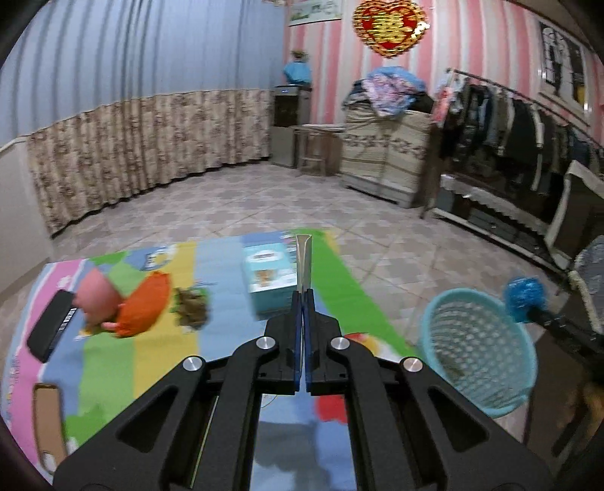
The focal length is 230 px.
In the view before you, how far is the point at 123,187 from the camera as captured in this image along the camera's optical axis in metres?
1.683

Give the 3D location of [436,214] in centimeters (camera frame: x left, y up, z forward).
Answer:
(-124.0, 23.7, 188.7)

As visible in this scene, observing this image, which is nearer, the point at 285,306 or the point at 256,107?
the point at 285,306

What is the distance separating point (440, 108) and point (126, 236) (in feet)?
8.136

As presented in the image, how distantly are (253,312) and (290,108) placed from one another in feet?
8.793

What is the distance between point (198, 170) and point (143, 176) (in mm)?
672

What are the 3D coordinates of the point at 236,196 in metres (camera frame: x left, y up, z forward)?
(0.559, 0.370, 1.909)

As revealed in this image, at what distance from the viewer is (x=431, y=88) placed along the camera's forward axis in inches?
65.15

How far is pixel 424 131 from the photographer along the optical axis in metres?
1.552

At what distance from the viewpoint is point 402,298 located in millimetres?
1016

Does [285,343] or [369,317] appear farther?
[369,317]

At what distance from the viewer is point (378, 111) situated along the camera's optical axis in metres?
1.621

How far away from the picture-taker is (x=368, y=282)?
1.106 metres

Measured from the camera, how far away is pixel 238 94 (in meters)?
2.225

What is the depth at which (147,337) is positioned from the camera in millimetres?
250

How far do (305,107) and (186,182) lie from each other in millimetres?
1617

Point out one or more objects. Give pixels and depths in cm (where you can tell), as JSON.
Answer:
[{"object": "thin flat grey card", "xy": [303, 261], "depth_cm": 12.9}, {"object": "teal box", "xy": [270, 276], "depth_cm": 32.2}, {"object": "basket", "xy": [475, 348], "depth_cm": 35.0}, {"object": "brown crumpled scrap", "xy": [193, 306], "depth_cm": 27.7}, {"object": "blue bag", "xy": [524, 298]}, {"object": "colourful mat", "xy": [339, 287], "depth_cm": 37.7}]

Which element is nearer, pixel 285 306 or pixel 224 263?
pixel 285 306
